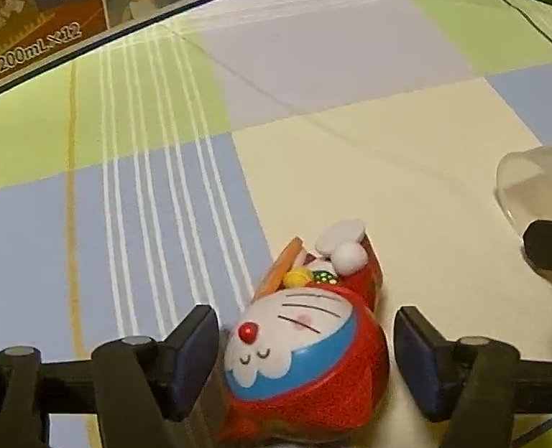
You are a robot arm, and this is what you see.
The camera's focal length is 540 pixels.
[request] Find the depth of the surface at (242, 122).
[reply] Approximately 251 millimetres
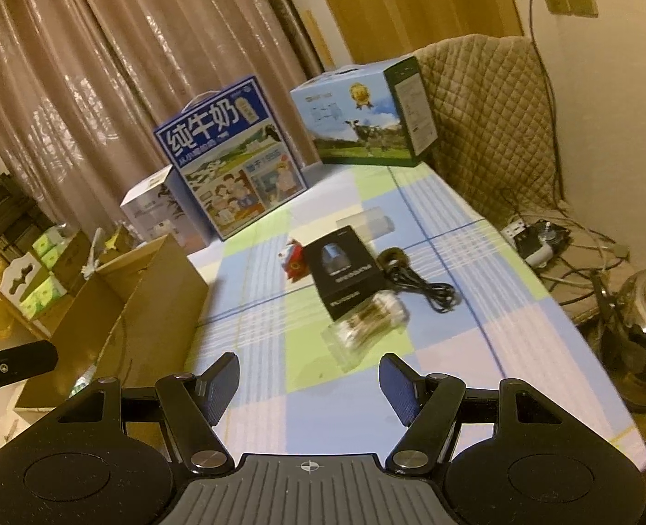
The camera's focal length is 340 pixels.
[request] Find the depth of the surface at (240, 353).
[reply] Approximately 445 millimetres
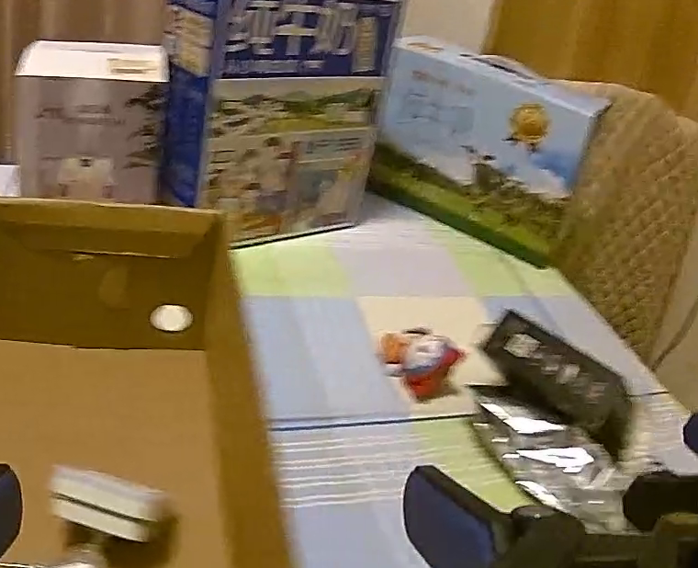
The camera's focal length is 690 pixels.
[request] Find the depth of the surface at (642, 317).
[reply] Approximately 1195 millimetres
